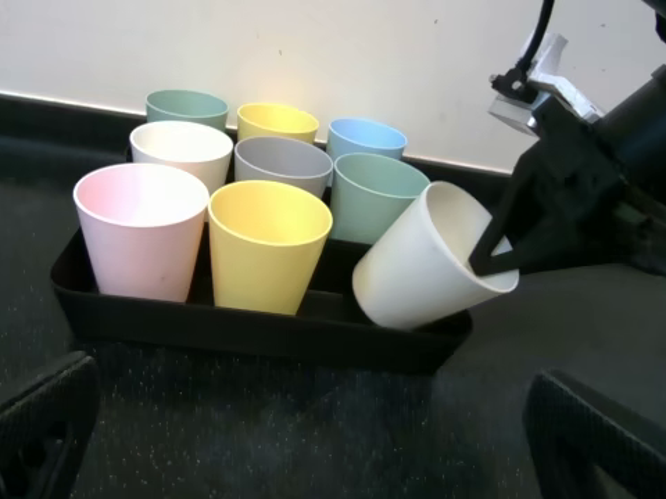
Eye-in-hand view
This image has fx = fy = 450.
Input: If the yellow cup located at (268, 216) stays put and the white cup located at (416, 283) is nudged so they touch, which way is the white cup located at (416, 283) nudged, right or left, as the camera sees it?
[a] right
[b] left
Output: b
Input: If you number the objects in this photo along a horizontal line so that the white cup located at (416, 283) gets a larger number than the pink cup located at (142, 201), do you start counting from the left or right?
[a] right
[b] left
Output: b
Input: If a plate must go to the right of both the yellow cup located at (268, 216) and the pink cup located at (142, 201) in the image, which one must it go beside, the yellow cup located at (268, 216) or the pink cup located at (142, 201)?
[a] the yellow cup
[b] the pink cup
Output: a
